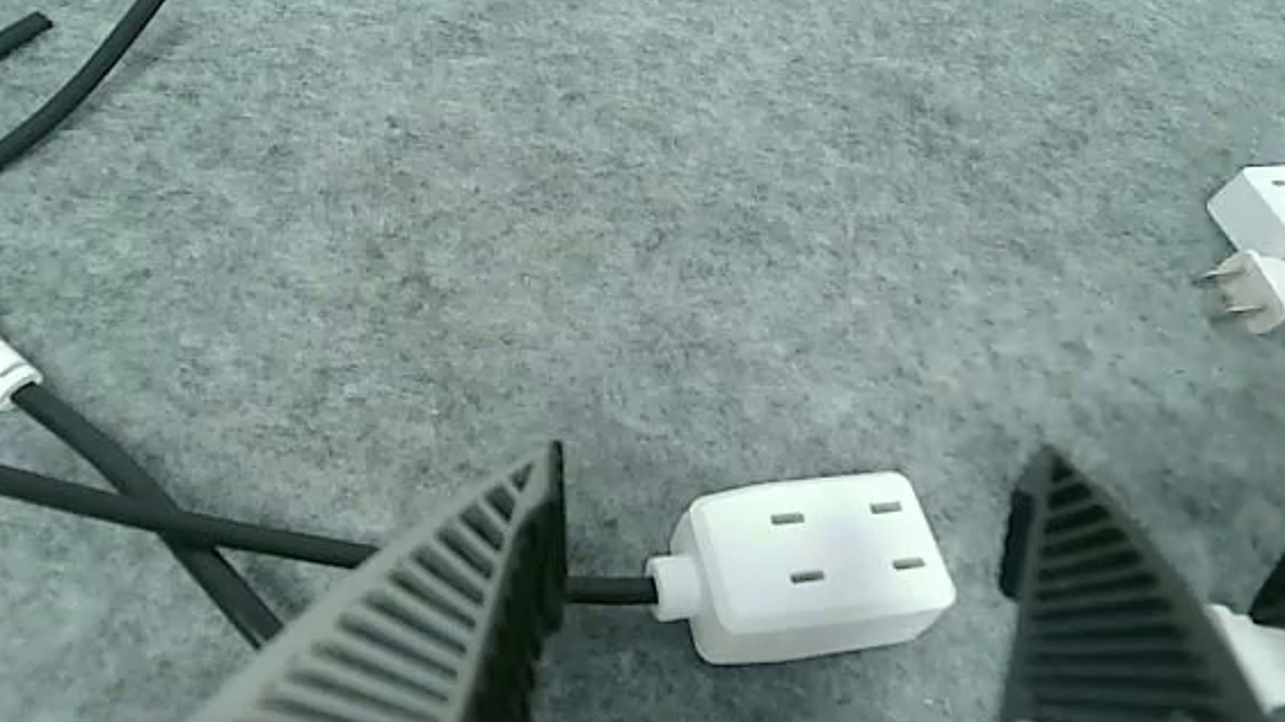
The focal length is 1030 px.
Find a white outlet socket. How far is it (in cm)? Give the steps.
Position in the image: (815, 565)
Endpoints: (655, 591), (936, 548)
Size in the image = sqrt((936 - 655)^2 + (591 - 548)^2) = 284 px
True size ≈ 5.5 cm
Depth = focal length * true size / size in the image = 1030 * 5.5 / 284 = 19.9 cm
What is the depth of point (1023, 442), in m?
0.249
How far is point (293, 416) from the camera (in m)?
0.202
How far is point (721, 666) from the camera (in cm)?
19.4
